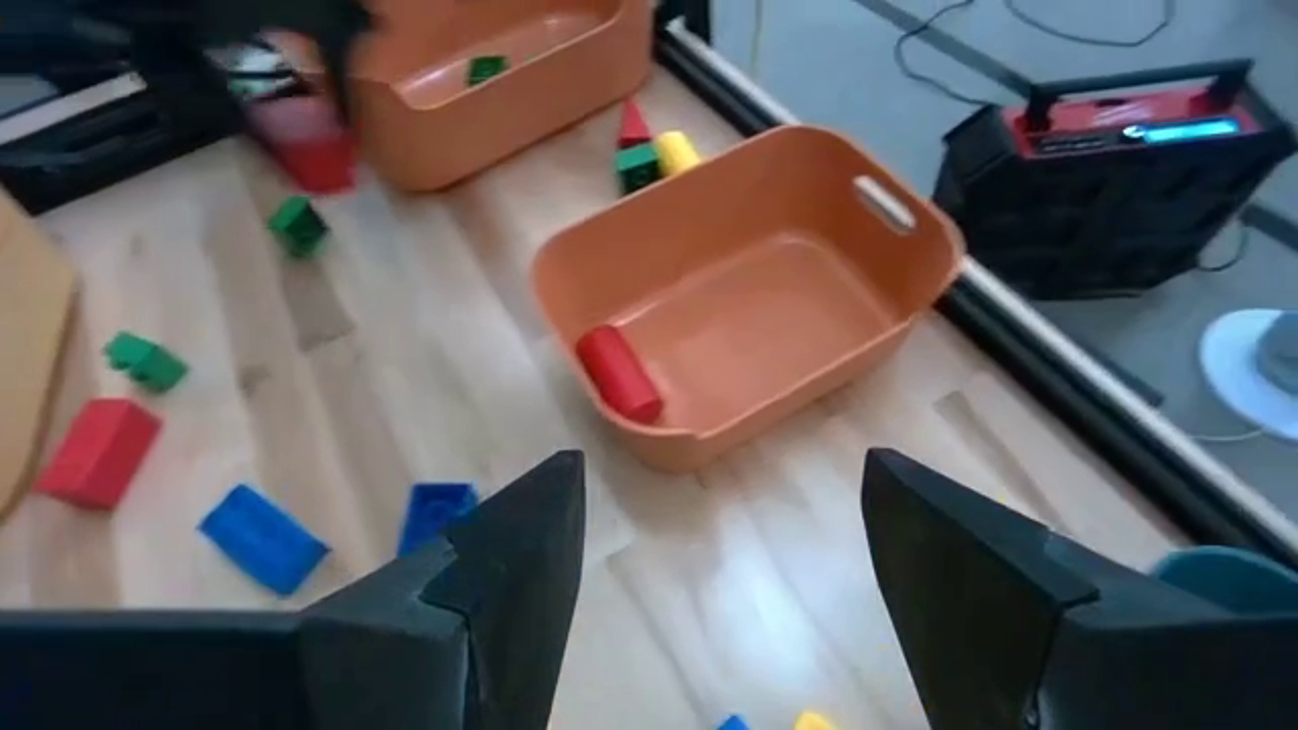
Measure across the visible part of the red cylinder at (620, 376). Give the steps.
Physical size ≈ 2.9 cm
Edge pixels: (599, 391), (641, 363)
Apparent size = √((641 - 599)² + (391 - 363)²) = 50 px
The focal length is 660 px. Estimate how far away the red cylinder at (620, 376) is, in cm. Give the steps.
Depth = focal length × physical size / apparent size = 660 × 2.9 / 50 = 38.3 cm
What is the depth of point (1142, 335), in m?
1.337
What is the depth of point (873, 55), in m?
1.952
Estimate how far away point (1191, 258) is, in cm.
131.1
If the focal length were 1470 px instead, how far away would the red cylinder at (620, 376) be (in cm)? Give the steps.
Depth = focal length × physical size / apparent size = 1470 × 2.9 / 50 = 85.3 cm
